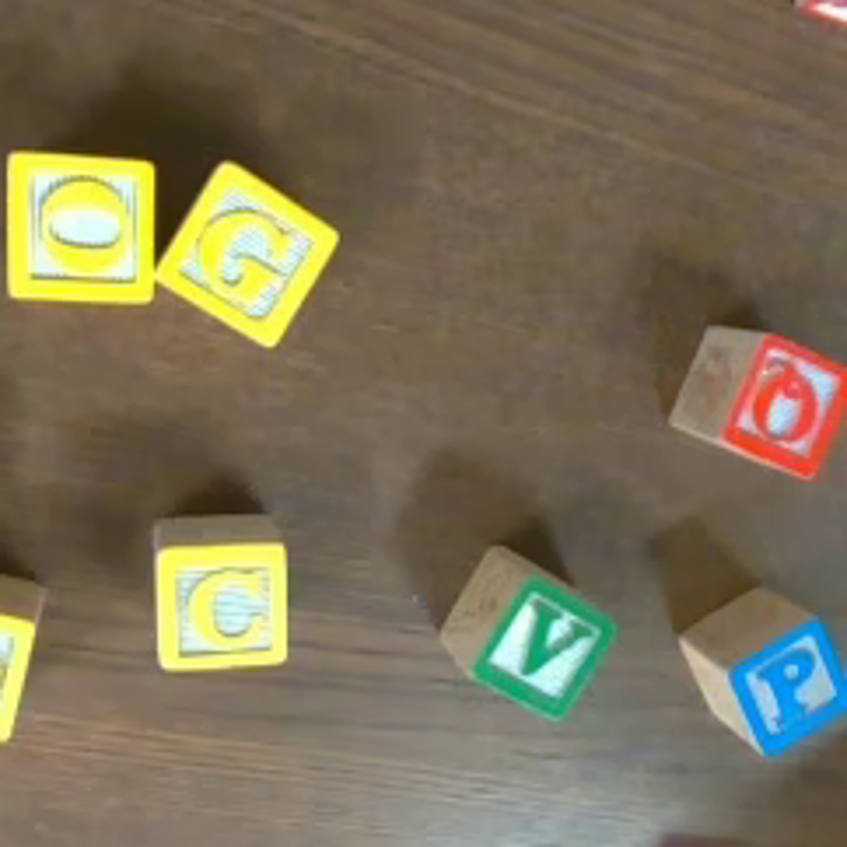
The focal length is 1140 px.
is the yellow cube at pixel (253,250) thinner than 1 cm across Nope
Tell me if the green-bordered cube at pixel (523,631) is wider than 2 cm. Yep
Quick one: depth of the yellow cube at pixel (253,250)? 25.2 cm
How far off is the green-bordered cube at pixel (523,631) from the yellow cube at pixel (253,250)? 11.4 cm
